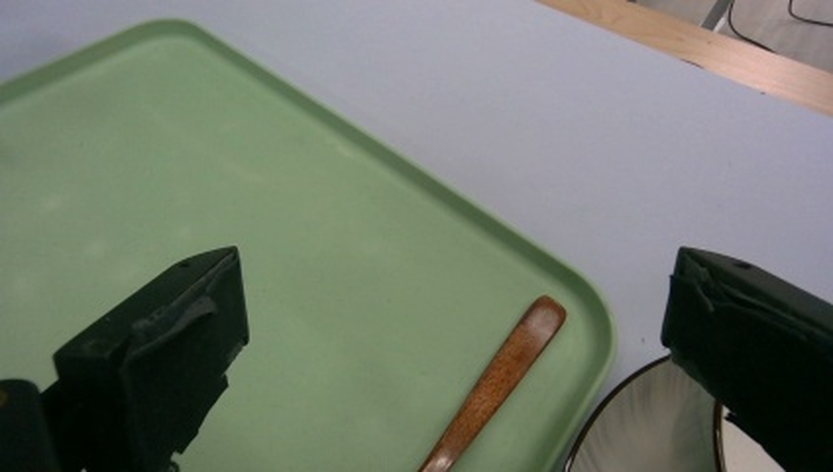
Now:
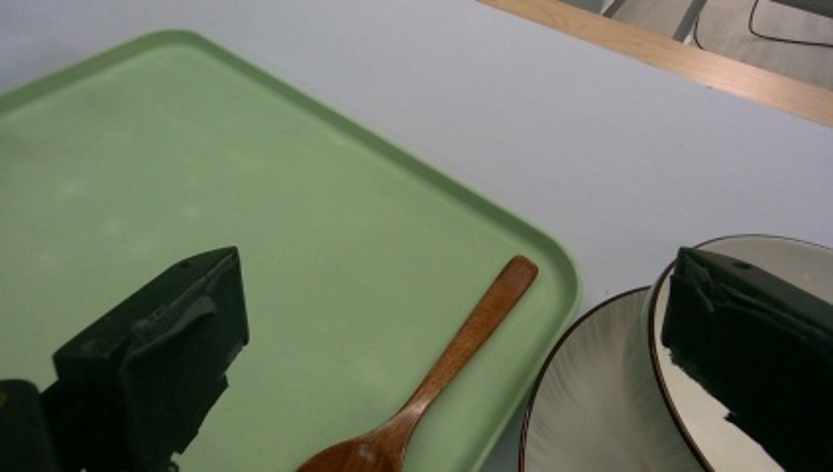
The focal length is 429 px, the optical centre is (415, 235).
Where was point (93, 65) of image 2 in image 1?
[81, 59]
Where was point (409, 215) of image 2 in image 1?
[422, 243]
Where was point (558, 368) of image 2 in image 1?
[591, 449]
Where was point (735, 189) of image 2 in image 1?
[792, 219]
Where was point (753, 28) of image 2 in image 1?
[793, 9]
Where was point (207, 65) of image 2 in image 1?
[205, 61]
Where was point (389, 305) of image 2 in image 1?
[397, 352]
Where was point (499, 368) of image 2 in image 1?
[520, 433]
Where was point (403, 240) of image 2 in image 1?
[415, 273]
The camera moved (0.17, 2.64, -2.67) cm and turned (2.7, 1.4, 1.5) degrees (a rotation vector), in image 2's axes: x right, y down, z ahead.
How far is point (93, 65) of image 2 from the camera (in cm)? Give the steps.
In image 1: (81, 59)
Lens distortion: small
Without the rotation = (81, 59) rotated by (-2.7, -1.4, -1.5) degrees = (66, 88)
Disparity in x = 66 - 93 = -27 px
Pixels from centre = 66 - 415 = -349 px
Depth = (focal length × move right - pixels from centre × move ahead) / disparity = (429 × 0.17 - (-349) × (-2.67)) / (-27) = (72.93 - 931.83) / (-27) = -858.9 / (-27) = 31.8 cm
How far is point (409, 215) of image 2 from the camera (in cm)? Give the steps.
In image 1: (422, 243)
Lens distortion: small
Without the rotation = (422, 243) rotated by (-2.7, -1.4, -1.5) degrees = (412, 263)
Disparity in y = 263 - 215 = 48 px
Pixels from centre = 263 - 235 = 28 px
Depth = (focal length × move down - pixels from centre × move ahead) / disparity = (429 × 2.64 - 28 × (-2.67)) / 48 = (1132.56 - (-74.76)) / 48 = 1207.32 / 48 = 25.2 cm
